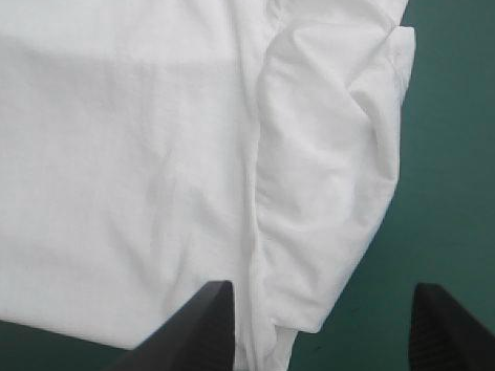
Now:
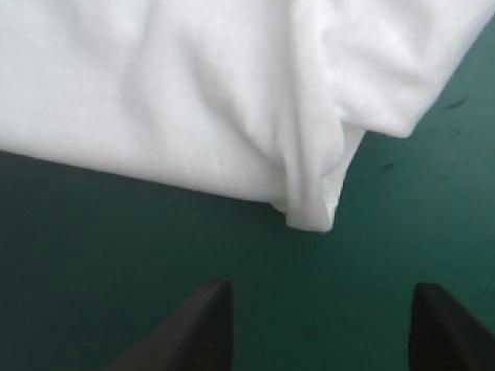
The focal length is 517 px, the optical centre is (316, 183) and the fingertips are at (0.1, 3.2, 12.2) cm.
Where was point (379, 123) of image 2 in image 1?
[298, 325]
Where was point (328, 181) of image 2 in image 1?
[271, 360]
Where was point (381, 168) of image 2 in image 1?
[312, 349]
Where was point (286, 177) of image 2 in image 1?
[247, 358]
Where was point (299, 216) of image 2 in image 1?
out of view
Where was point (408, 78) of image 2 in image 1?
[310, 301]
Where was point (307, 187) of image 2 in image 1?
[257, 364]
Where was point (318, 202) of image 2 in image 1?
out of view
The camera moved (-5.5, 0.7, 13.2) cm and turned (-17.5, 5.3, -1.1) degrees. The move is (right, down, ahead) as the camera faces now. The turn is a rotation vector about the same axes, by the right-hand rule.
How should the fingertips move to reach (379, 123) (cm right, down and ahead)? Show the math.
Match in image 1: (298, 325)
Lens distortion: small
Without the rotation = (298, 325) rotated by (17.5, -5.3, 1.1) degrees = (250, 163)
Parallax in x = 250 − 379 = -129 px
Pixels from centre = 250 − 316 = -66 px
Depth = (focal length × move right − pixels from centre × move ahead) ÷ parallax = (517 × (-5.5) − (-66) × 13.2) ÷ (-129) = (-2843.5 − (-871.2)) ÷ (-129) = -1972.3 ÷ (-129) = 15.3 cm
Right of the camera = (x − centre x) × depth ÷ focal length = (379 − 316) × 15.3 ÷ 517 = 1.9 cm
Down from the camera = (y − centre y) × depth ÷ focal length = (123 − 183) × 15.3 ÷ 517 = -1.8 cm
From the fingertips = (right, down, depth) − fingertips = (1.9, -1.8, 15.3) − (0.1, 3.2, 12.2) = (1.8, -5.0, 3.1) cm
If I closed now, would that point be between the fingertips? no
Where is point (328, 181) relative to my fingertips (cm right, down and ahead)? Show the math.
Match in image 1: (271, 360)
Lens distortion: small
Without the rotation = (271, 360) rotated by (17.5, -5.3, 1.1) degrees = (224, 195)
Parallax in x = 224 − 328 = -104 px
Pixels from centre = 224 − 316 = -92 px
Depth = (focal length × move right − pixels from centre × move ahead) ÷ parallax = (517 × (-5.5) − (-92) × 13.2) ÷ (-104) = (-2843.5 − (-1214.4)) ÷ (-104) = -1629.1 ÷ (-104) = 15.7 cm
Right of the camera = (x − centre x) × depth ÷ focal length = (328 − 316) × 15.7 ÷ 517 = 0.4 cm
Down from the camera = (y − centre y) × depth ÷ focal length = (181 − 183) × 15.7 ÷ 517 = -0.1 cm
From the fingertips = (right, down, depth) − fingertips = (0.4, -0.1, 15.7) − (0.1, 3.2, 12.2) = (0.3, -3.3, 3.5) cm
If I closed now, would that point be between the fingertips? no
